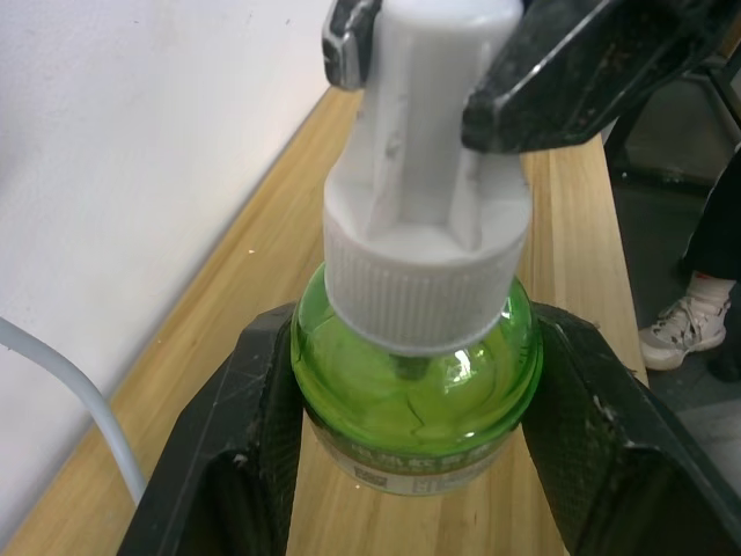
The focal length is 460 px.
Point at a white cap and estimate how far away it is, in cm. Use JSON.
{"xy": [428, 214], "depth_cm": 5.4}
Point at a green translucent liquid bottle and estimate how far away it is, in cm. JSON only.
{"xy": [415, 425], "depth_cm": 6.5}
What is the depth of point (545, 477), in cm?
7.4
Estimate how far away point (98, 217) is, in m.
0.245
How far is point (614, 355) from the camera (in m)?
0.069
